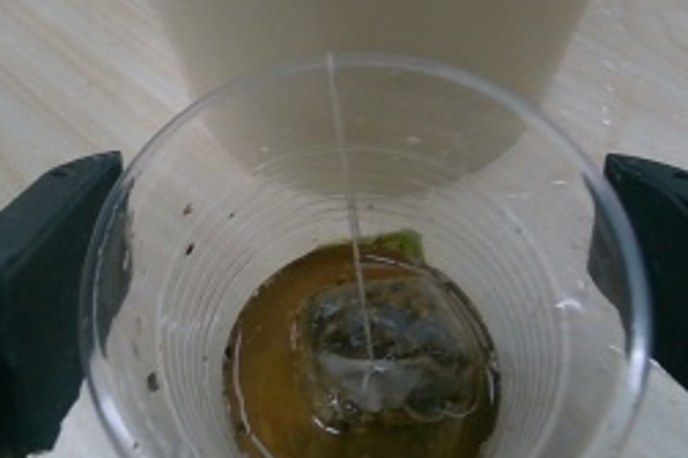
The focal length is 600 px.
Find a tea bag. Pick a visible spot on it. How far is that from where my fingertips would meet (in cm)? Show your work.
Where the fingertips would meet: at (352, 188), depth ≈ 11.2 cm
Tea bag: at (415, 382), depth ≈ 11.6 cm
Forward = object depth − fingertip depth = 11.6 − 11.2 = 0.4 cm
Right of the fingertips ≈ 1.3 cm
Down from the fingertips ≈ 3.8 cm
Total distance = √(forward² + right² + down²) = √(0.4² + 1.3² + 3.8²) = 4.0 cm
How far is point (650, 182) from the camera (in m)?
0.084
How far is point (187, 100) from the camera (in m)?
0.220
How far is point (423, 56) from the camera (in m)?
0.132
